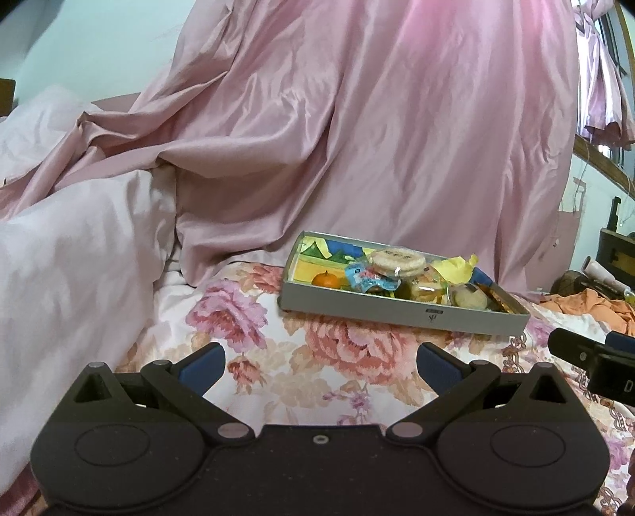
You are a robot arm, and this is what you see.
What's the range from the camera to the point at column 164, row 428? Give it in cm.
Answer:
5.4 centimeters
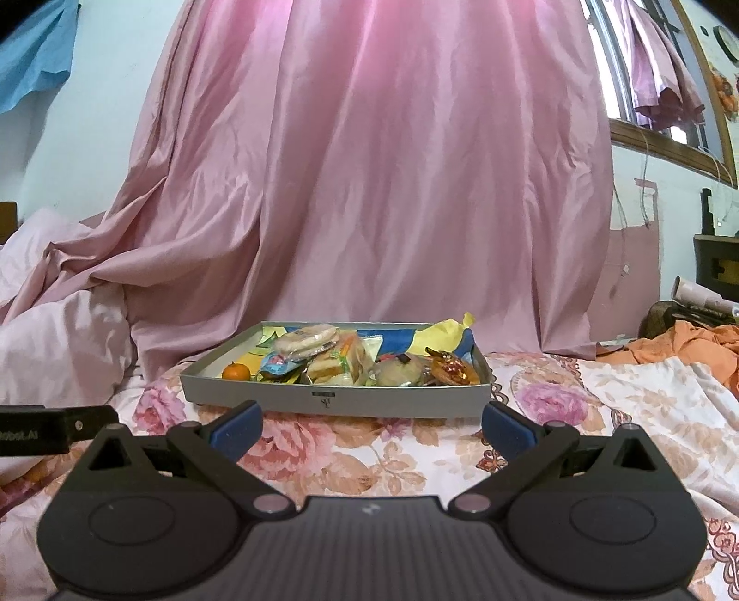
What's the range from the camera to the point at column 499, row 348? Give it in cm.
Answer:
66.2 centimeters
